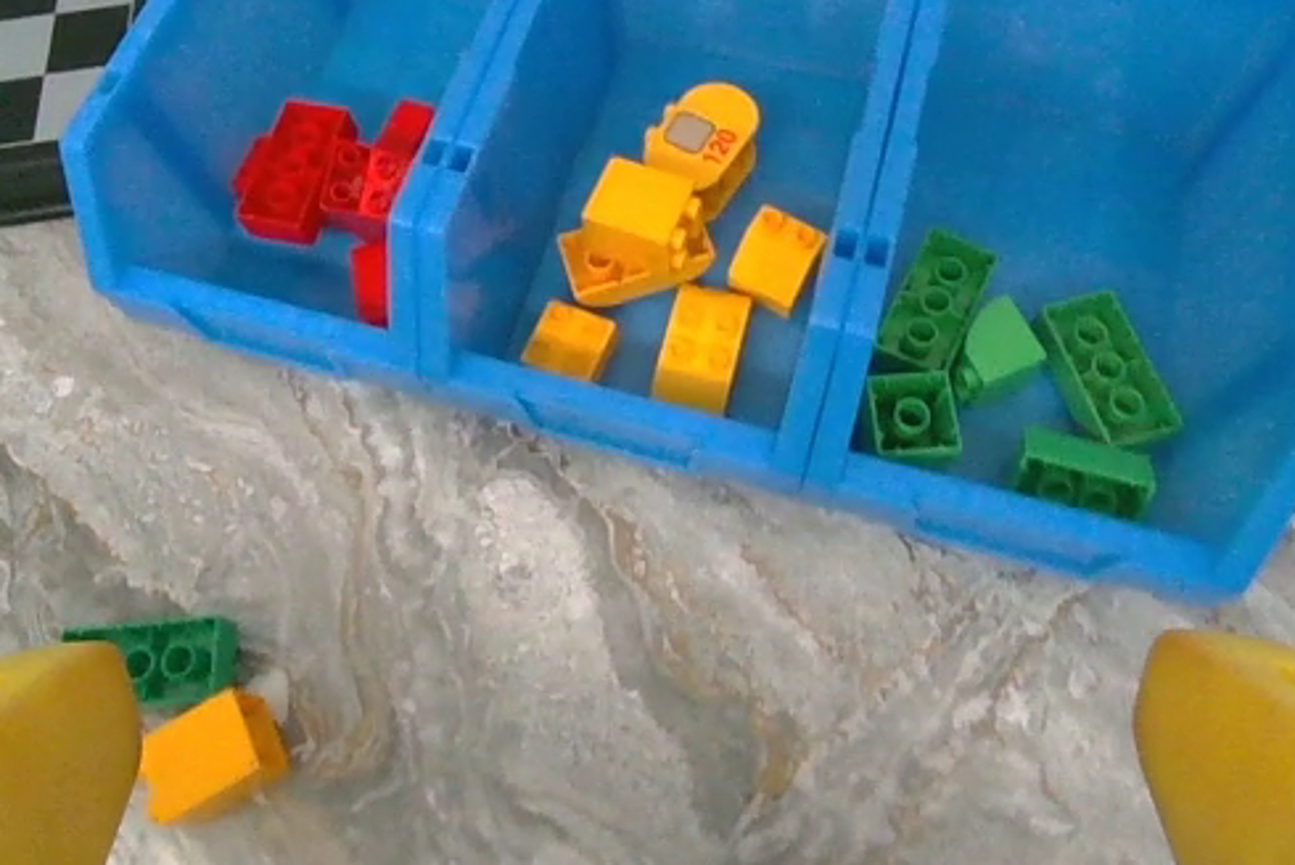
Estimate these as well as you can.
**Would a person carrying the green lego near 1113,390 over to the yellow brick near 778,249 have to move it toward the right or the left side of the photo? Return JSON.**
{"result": "left"}

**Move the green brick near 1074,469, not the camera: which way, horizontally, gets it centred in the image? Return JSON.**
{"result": "left"}

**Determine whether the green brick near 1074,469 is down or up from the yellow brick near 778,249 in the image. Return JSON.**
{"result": "down"}

